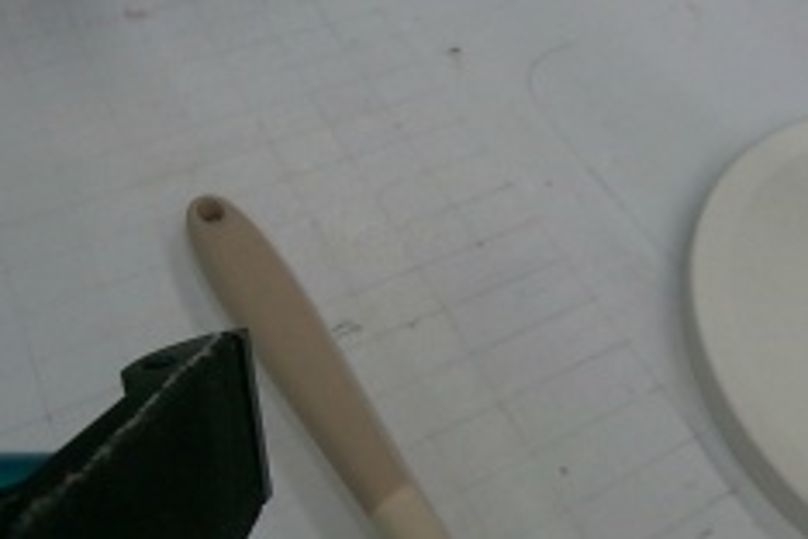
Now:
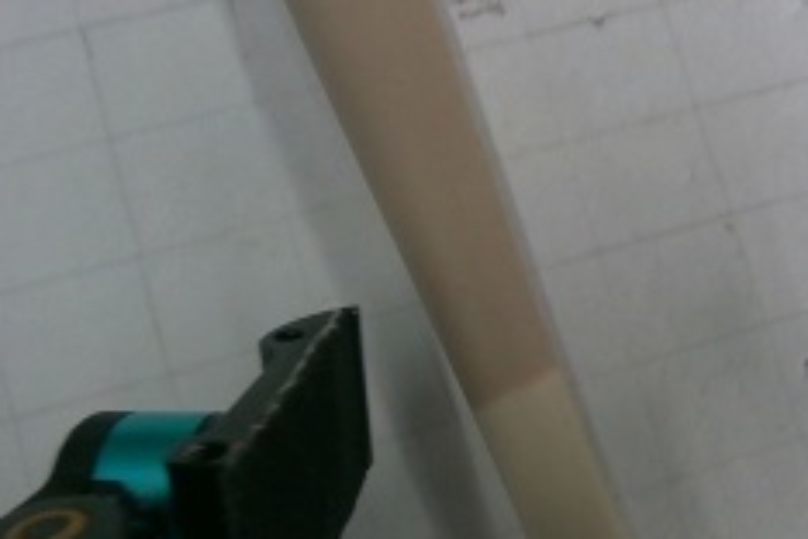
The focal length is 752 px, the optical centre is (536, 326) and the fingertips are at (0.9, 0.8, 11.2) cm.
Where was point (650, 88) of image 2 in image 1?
[445, 349]
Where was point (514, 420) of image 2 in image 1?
[393, 515]
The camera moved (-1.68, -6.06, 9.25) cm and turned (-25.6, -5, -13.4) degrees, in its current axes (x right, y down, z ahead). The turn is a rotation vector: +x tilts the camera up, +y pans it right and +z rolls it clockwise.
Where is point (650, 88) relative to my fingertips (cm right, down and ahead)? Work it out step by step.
Same point in image 1: (445, 349)
Lens distortion: small
With the camera's turn undone = (445, 349) rotated by (25.6, 5, 13.4) degrees = (545, -19)
Parallax in y = -19 - 88 = -107 px
Pixels from centre = -19 - 326 = -345 px
Depth = (focal length · move down - pixels from centre · move ahead) / parallax = (752 · (-6.06) - (-345) · 9.25) / (-107) = (-4557.12 - (-3191.25)) / (-107) = -1365.87 / (-107) = 12.8 cm
Right of the camera = (x - centre x) · depth / focal length = (650 - 536) · 12.8 / 752 = 1.9 cm
Down from the camera = (y - centre y) · depth / focal length = (88 - 326) · 12.8 / 752 = -4.1 cm
Offset = (right, down, depth) - fingertips = (1.9, -4.1, 12.8) - (0.9, 0.8, 11.2) = (1.0, -4.9, 1.6) cm
Is that point where the fingertips would close? no
